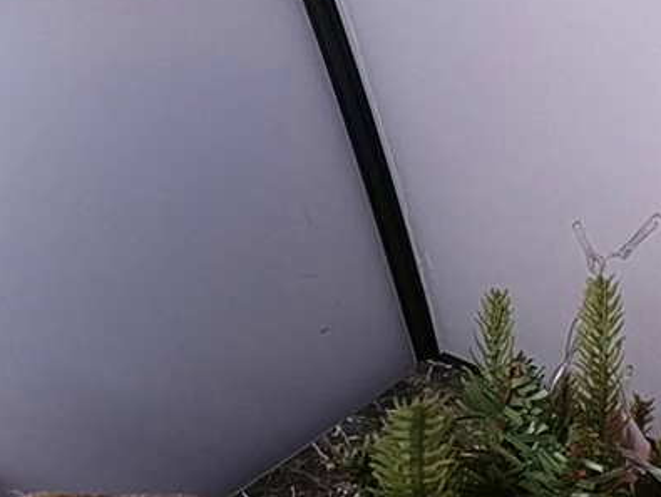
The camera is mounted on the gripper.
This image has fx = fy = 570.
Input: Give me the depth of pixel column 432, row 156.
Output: 71.9 centimeters
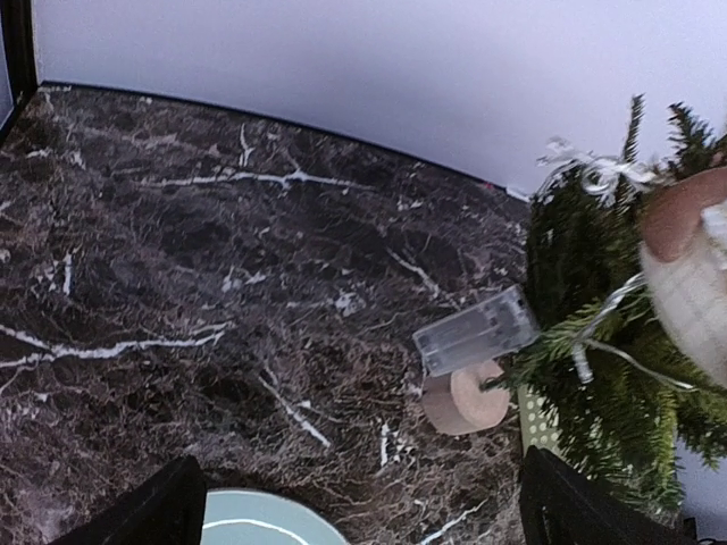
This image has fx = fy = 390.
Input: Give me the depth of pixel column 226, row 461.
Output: 26.8 centimeters
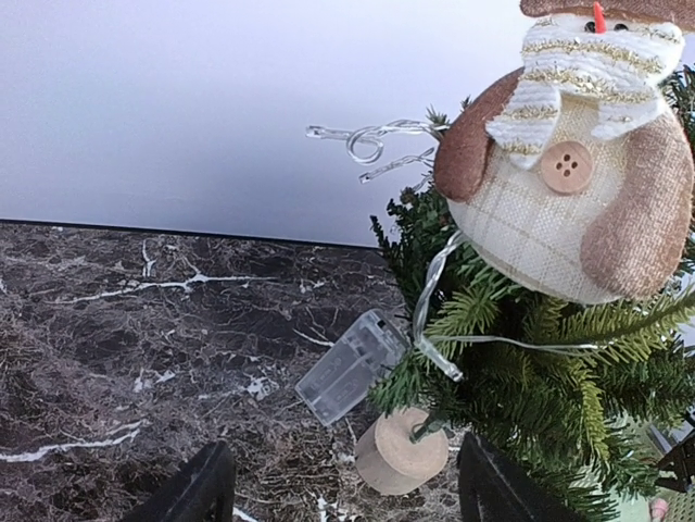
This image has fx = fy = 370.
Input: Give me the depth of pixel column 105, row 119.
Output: 37.8 centimeters
